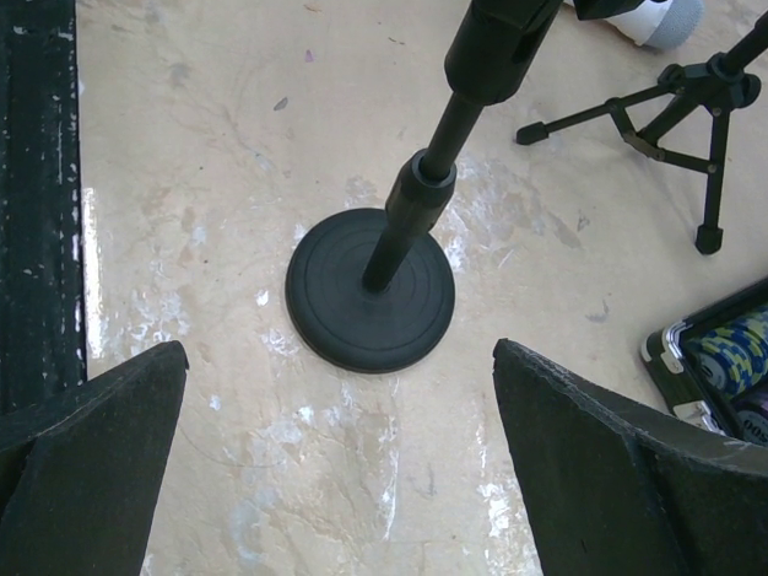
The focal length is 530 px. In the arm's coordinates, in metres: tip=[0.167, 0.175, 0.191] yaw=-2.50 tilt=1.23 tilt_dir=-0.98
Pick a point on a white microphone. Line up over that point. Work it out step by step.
White microphone: pixel (659, 23)
Spot straight below the gripper: (297, 456)
Error right in the picture ≈ 0.278 m
Error up in the picture ≈ 0.329 m
Picture right, in the arm's axes = (cos(yaw), sin(yaw)) = (cos(-2.50), sin(-2.50)) = (-0.801, -0.598)
Picture up, in the arm's axes = (-sin(yaw), cos(yaw)) = (0.598, -0.801)
Move = error right × picture right + error up × picture up = 0.278 × (-0.801, -0.598) + 0.329 × (0.598, -0.801) = (-0.026, -0.430) m
Target = tip + move = (0.167, 0.175) + (-0.026, -0.430) = (0.141, -0.255) m
Distance to move = √((-0.026)² + (-0.430)²) = 0.431 m
Lined up already (within 0.02 m)? 0.431 ≥ 0.02, so no
